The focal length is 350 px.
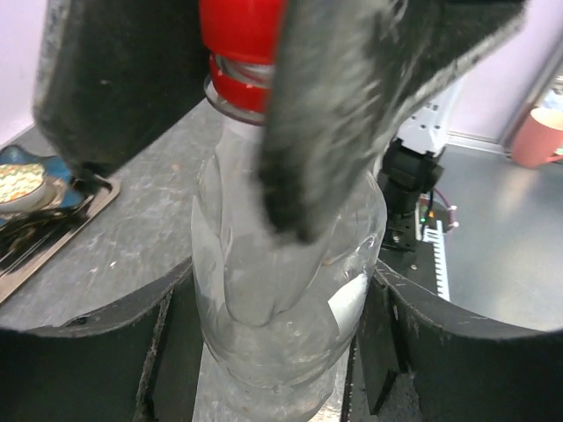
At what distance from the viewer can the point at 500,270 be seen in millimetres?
541

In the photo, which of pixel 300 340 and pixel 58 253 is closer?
pixel 300 340

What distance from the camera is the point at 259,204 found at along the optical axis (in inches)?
3.19

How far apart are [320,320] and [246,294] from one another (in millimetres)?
22

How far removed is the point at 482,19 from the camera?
0.219ft

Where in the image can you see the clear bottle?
(290,317)

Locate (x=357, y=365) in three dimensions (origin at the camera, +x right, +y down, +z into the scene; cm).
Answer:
(8.8, 18.9, 42.4)

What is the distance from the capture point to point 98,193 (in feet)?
1.94

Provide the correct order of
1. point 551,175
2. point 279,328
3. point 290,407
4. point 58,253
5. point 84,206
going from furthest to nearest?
point 551,175 > point 84,206 > point 58,253 > point 290,407 > point 279,328

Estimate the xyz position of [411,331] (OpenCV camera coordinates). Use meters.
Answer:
(0.029, 0.028, 0.080)

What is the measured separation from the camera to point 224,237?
0.09m

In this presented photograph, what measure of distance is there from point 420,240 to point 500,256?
131 mm

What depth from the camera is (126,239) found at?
0.53 metres

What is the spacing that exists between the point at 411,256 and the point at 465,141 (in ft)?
1.32

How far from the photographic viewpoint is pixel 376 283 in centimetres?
11.0

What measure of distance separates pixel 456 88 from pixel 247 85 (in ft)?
1.48

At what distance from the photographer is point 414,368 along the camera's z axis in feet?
0.26
